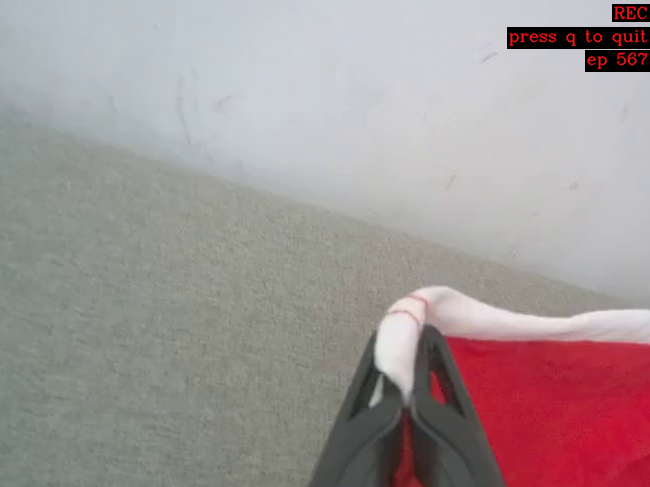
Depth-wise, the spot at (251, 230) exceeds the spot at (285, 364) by 8.6 cm.
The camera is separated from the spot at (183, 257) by 32.0 cm.
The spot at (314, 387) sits 26.9 cm from the camera.
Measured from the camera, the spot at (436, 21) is 40.7 cm away.
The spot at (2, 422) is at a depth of 22.3 cm.
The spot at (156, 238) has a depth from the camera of 32.6 cm.
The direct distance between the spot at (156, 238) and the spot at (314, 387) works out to 13.5 cm.
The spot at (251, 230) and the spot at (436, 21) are 22.8 cm apart.
